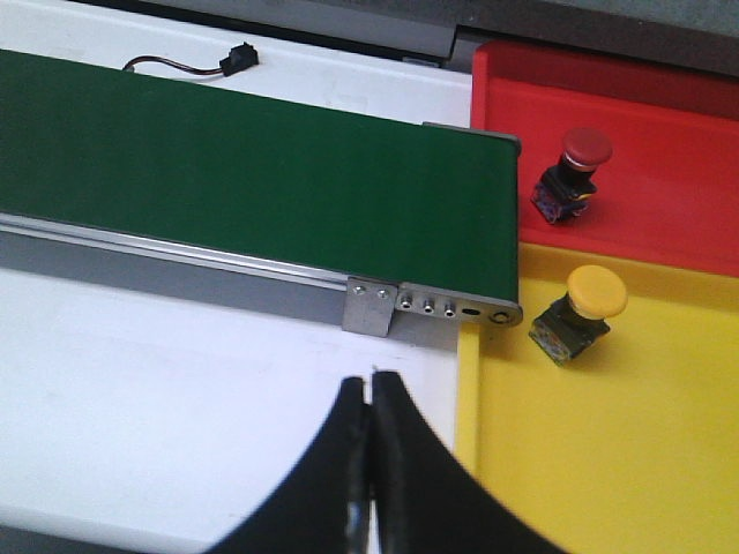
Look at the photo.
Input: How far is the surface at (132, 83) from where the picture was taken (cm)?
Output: around 44 centimeters
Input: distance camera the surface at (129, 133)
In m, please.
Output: around 0.41 meters
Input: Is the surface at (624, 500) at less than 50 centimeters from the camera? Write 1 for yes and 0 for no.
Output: 1
